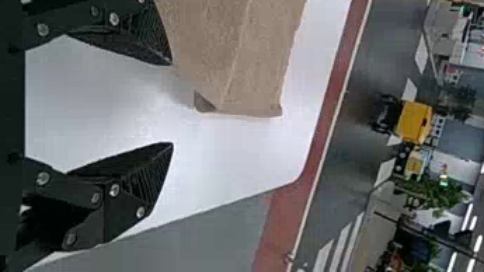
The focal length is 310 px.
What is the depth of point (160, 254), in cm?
153.8
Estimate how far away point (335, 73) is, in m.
2.88
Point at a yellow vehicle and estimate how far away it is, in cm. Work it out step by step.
Position in the image: (404, 119)
Opposite edges: (398, 135), (410, 101)
Size in the image = sqrt((410 - 398)^2 + (135 - 101)^2) = 36 px
Physical size ≈ 54.3 cm
Depth = focal length * physical size / size in the image = 310 * 54.3 / 36 = 467.6 cm
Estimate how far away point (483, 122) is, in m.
13.21
